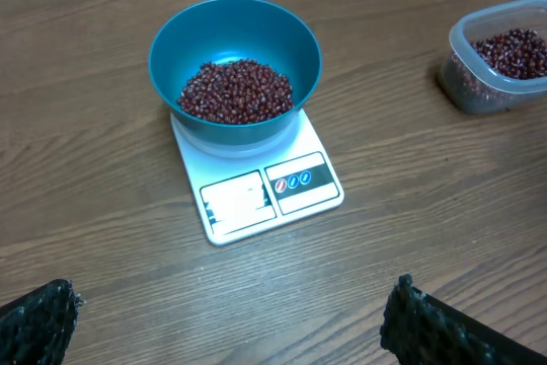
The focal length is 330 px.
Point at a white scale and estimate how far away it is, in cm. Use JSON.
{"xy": [265, 183], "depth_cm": 35.2}
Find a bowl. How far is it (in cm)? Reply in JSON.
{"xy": [225, 30], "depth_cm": 37.6}
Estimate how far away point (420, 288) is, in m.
0.326
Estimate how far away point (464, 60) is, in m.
0.368
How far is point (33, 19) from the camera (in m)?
0.489
